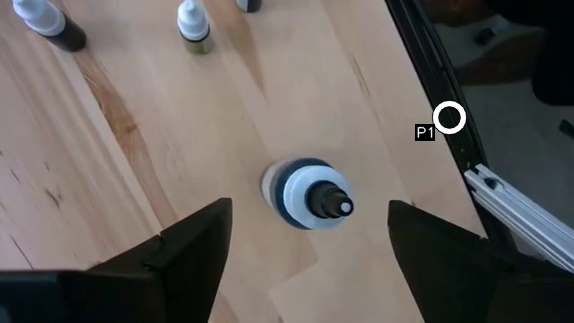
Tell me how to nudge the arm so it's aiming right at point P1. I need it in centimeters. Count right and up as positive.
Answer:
(+11.7, +1.2)
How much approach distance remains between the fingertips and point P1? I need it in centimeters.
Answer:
13.3
